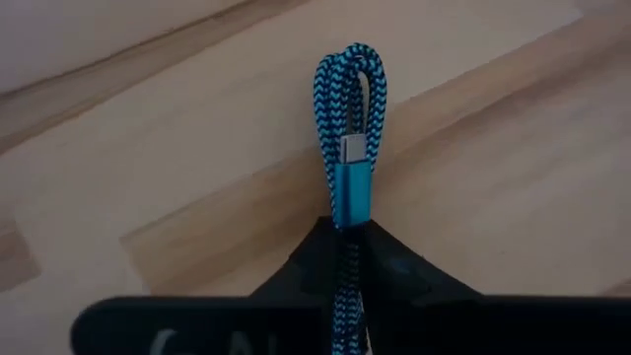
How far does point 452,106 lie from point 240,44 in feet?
0.244

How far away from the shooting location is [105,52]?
100 mm

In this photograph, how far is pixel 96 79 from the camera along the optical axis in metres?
0.101

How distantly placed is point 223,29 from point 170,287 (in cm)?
8.8

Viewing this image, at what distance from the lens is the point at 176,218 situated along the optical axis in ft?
0.350

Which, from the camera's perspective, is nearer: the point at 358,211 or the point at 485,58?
the point at 358,211

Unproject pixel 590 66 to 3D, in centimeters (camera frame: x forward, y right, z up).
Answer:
(11.2, 9.7, 4.1)

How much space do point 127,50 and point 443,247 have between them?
125mm

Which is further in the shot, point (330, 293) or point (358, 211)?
point (358, 211)

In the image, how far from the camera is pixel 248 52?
0.104 metres

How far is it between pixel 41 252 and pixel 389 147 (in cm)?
12.1

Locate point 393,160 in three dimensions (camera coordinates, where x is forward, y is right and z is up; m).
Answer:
(0.110, 0.026, 0.007)

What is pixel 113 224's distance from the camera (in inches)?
4.14

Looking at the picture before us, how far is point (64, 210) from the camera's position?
0.104 m

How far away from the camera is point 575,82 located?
112mm

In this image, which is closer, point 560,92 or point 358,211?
point 358,211

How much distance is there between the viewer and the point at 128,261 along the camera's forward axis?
4.20 inches
